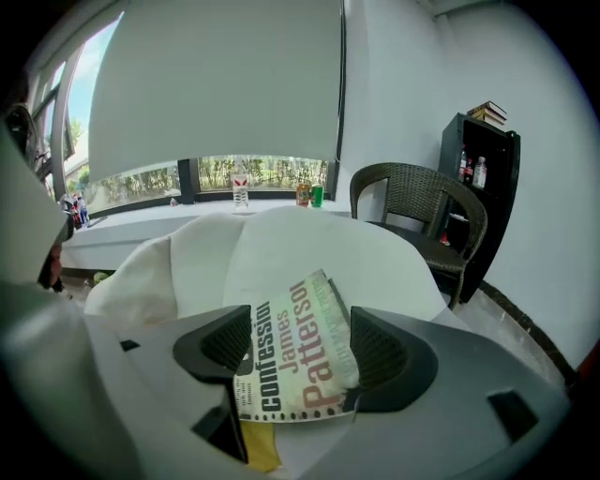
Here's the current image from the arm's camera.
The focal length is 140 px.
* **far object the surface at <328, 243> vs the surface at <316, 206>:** The surface at <316, 206>
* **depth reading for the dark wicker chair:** 53.8 cm
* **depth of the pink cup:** Pink cup not visible
